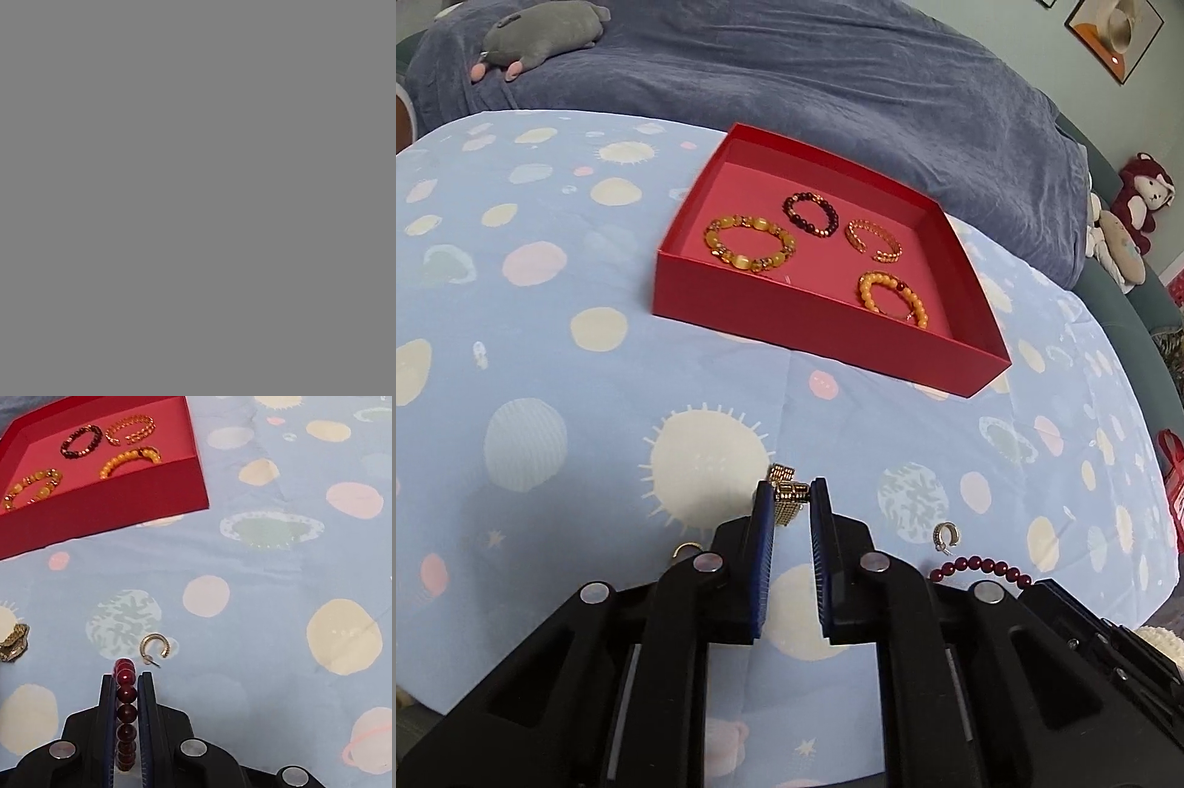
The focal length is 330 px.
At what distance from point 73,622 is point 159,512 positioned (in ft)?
0.344

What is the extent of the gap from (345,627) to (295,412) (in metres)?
0.255

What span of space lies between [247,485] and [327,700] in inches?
6.85

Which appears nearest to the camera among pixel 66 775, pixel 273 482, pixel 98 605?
pixel 66 775

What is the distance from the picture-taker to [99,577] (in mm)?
232

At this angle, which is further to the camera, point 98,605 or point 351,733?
point 98,605

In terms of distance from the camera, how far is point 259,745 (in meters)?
0.152

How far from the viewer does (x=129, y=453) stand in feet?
1.001

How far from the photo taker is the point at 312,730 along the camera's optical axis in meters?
0.151

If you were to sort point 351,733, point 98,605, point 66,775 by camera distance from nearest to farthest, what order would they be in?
point 66,775 < point 351,733 < point 98,605

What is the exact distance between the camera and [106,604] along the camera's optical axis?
0.712ft

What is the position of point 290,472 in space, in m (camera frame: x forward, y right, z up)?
(0.257, 0.082, 0.099)

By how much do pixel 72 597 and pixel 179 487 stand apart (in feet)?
0.366

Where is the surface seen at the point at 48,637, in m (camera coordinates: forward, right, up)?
(0.211, -0.102, -0.032)

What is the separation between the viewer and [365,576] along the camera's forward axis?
192mm

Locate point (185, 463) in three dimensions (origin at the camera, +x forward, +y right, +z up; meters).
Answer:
(0.212, -0.004, 0.086)

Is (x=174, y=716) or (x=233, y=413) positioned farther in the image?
(x=233, y=413)

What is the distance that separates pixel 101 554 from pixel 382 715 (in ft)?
0.720

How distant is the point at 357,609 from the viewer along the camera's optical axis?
7.15 inches

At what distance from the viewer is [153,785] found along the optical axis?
69 millimetres

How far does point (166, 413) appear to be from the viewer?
1.174ft

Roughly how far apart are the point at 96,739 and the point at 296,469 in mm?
255

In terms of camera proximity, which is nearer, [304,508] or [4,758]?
[4,758]
